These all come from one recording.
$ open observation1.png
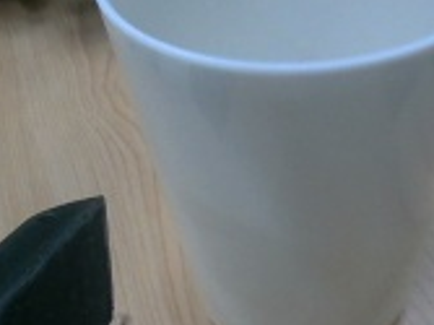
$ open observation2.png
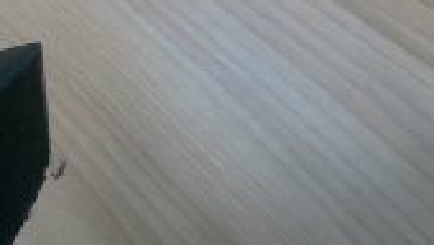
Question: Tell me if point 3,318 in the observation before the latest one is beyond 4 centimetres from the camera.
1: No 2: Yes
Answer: 2

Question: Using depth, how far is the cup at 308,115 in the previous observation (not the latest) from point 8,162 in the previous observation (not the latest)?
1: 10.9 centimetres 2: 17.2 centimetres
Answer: 2

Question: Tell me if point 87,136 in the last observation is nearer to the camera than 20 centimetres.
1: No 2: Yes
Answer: 2

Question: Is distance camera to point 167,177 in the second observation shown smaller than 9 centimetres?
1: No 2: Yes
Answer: 1

